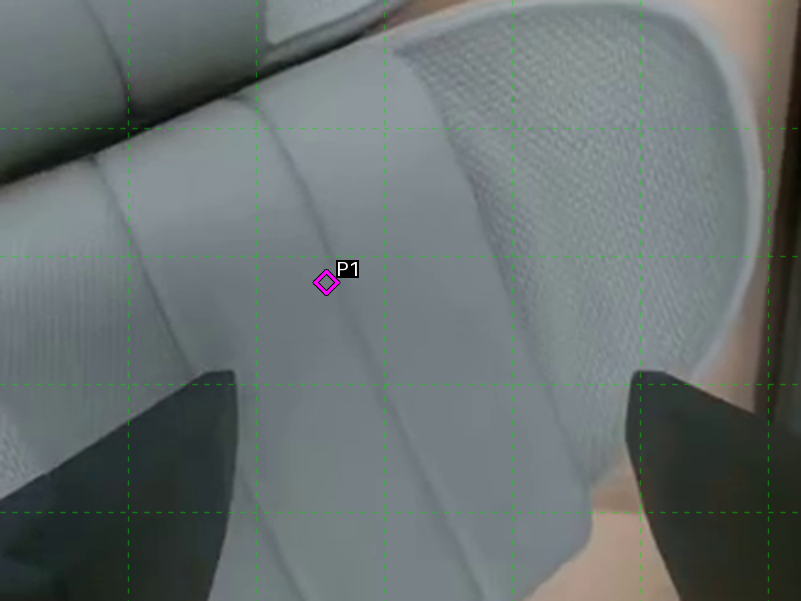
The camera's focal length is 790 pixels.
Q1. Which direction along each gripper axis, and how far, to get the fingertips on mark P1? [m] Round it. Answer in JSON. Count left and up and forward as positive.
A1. {"left_m": 0.02, "up_m": 0.01, "forward_m": 0.02}

